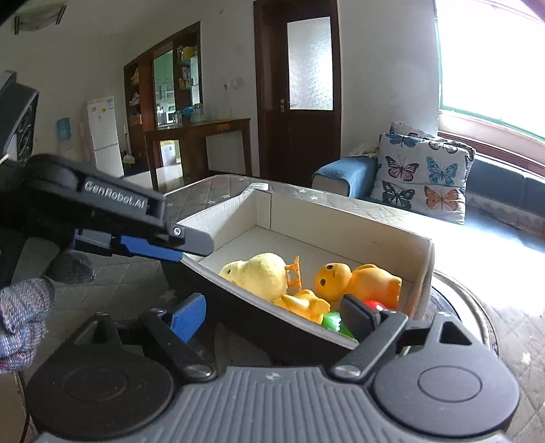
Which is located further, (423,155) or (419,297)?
(423,155)

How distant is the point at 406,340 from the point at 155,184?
9.182 feet

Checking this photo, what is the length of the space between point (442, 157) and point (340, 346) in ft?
5.024

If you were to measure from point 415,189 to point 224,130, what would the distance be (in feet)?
5.624

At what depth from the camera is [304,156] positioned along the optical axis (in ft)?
7.753

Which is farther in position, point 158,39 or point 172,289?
point 158,39

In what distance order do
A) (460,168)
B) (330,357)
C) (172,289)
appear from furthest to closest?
1. (460,168)
2. (172,289)
3. (330,357)

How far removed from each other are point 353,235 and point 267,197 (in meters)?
0.143

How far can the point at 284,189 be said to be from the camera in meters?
0.627

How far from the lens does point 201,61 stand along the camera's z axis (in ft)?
7.740

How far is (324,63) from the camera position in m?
1.961

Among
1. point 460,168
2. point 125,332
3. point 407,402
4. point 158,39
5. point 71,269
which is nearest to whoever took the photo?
point 407,402

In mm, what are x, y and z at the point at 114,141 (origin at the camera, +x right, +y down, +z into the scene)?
(-2534, -1528, 3322)

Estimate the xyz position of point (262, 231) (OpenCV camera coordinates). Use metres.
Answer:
(-0.015, -0.008, 0.416)

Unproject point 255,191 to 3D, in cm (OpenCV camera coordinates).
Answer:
(-2.6, -7.1, 39.7)

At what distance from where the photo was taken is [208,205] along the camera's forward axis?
54.9cm

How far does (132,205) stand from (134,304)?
0.220 metres

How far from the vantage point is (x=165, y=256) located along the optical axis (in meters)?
0.204

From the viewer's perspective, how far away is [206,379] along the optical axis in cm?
5.4

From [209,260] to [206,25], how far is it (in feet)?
10.088

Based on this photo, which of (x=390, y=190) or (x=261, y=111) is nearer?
(x=390, y=190)

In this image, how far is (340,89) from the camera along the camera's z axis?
1728mm

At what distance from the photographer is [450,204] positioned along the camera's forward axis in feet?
3.874
